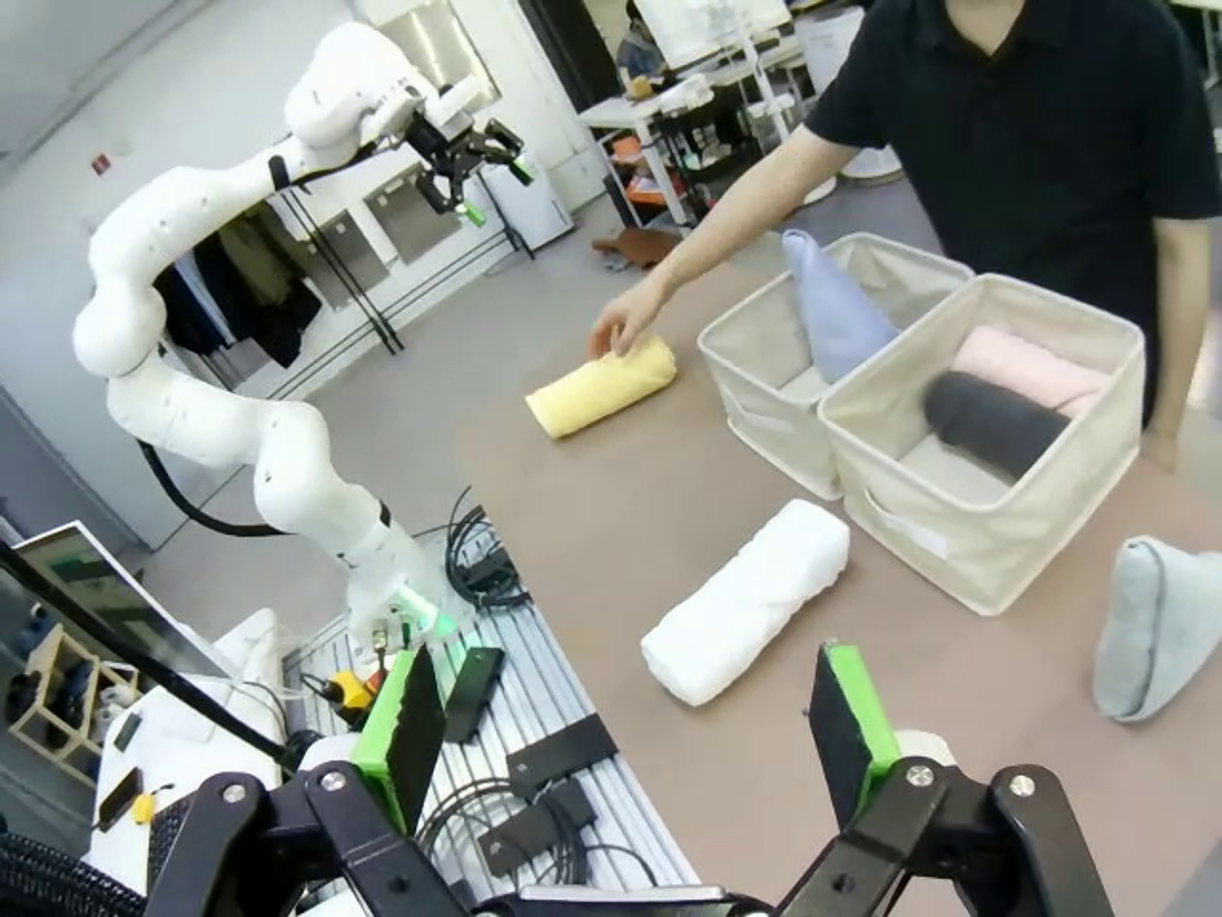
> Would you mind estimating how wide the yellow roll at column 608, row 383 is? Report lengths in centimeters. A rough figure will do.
About 8 centimeters.
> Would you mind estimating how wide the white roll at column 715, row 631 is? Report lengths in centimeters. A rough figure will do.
About 8 centimeters.
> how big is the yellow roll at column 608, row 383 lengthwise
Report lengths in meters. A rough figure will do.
About 0.21 meters.
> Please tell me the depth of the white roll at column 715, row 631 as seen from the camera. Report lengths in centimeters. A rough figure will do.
About 60 centimeters.
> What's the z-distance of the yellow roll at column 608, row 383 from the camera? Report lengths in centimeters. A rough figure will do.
About 97 centimeters.
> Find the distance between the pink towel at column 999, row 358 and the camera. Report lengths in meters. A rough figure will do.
About 0.66 meters.
